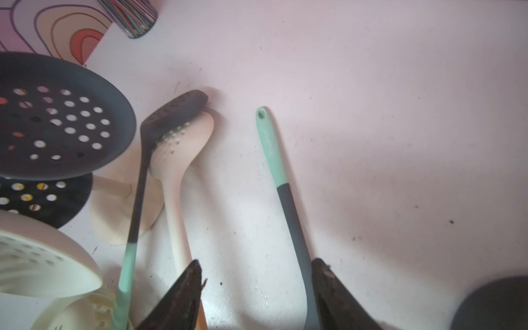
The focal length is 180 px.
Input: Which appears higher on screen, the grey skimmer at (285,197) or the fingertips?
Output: The grey skimmer at (285,197).
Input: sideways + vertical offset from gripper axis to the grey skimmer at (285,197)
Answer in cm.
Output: Right 3.2 cm and down 3.4 cm.
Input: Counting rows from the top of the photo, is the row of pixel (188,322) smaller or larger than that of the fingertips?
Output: Larger.
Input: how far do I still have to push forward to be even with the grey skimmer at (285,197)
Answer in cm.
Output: 10.6 cm.
